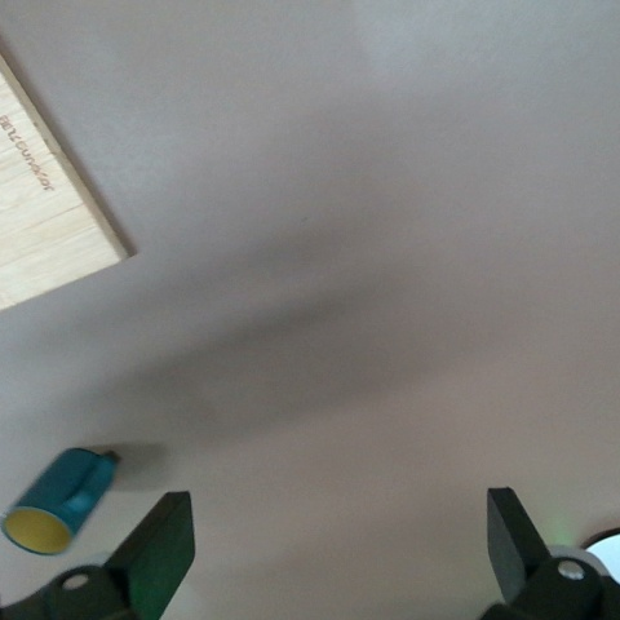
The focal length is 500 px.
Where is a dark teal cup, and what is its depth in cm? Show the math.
Pixel: (45, 517)
Endpoints: (39, 475), (85, 518)
Size in the image = sqrt((85 - 39)^2 + (518 - 475)^2) = 63 px
Actual size: about 7.5 cm
Depth = focal length * actual size / size in the image = 500 * 7.5 / 63 = 59.5 cm
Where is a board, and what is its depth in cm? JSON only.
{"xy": [34, 231], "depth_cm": 48.0}
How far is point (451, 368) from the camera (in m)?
0.543
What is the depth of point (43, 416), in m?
0.607
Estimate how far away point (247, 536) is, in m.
0.679
